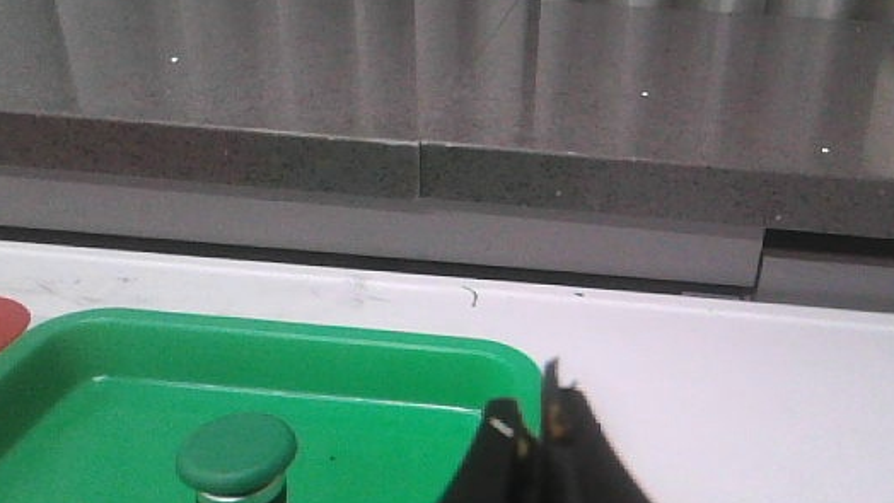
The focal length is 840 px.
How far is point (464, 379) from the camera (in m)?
0.43
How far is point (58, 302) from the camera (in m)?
0.51
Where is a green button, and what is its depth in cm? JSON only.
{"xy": [232, 454], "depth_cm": 27.7}
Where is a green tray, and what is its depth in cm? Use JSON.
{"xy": [92, 399], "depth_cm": 42.1}
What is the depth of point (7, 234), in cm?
59.4
